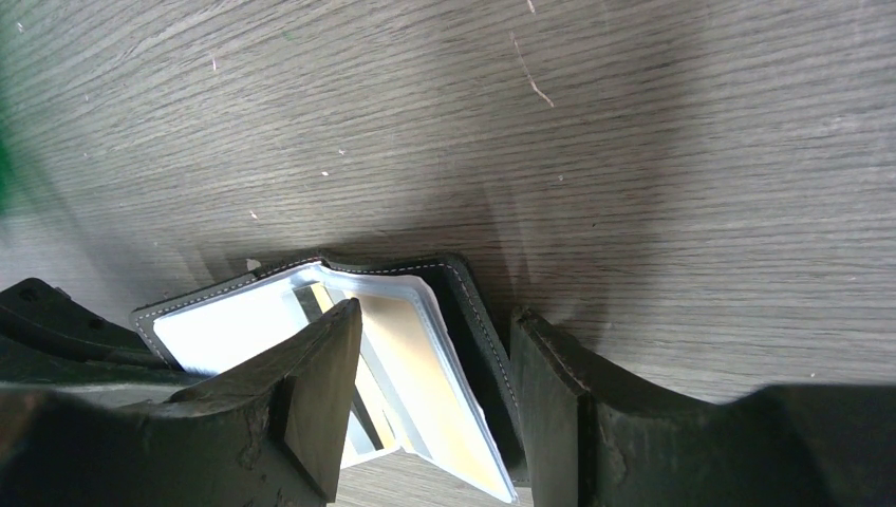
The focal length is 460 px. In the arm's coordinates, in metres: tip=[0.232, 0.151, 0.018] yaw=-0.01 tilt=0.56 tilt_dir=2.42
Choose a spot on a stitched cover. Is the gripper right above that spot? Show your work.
Stitched cover: at (472, 306)
Spot straight below the gripper: (433, 314)
Error right in the picture ~ 0.013 m
Error up in the picture ~ 0.005 m
Picture right, in the arm's axes = (cos(yaw), sin(yaw)) = (cos(-0.01), sin(-0.01)) = (1.000, -0.010)
Picture up, in the arm's axes = (-sin(yaw), cos(yaw)) = (0.010, 1.000)
Move = error right * picture right + error up * picture up = 0.013 * (1.000, -0.010) + 0.005 * (0.010, 1.000) = (0.013, 0.005) m
Target = tip + move = (0.232, 0.151) + (0.013, 0.005) = (0.245, 0.156) m
Distance to move = sqrt(0.013**2 + 0.005**2) = 0.014 m
Lined up (within 0.02 m)? 0.014 < 0.02, so yes
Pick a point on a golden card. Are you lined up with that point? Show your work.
Golden card: at (423, 359)
Spot straight below the gripper: (433, 314)
Error right in the picture ~ -0.001 m
Error up in the picture ~ -0.015 m
Picture right, in the arm's axes = (cos(yaw), sin(yaw)) = (cos(-0.01), sin(-0.01)) = (1.000, -0.010)
Picture up, in the arm's axes = (-sin(yaw), cos(yaw)) = (0.010, 1.000)
Move = error right * picture right + error up * picture up = -0.001 * (1.000, -0.010) + (-0.015) * (0.010, 1.000) = (-0.001, -0.015) m
Target = tip + move = (0.232, 0.151) + (-0.001, -0.015) = (0.231, 0.136) m
Distance to move = sqrt((-0.001)**2 + (-0.015)**2) = 0.015 m
Lined up (within 0.02 m)? 0.015 < 0.02, so yes
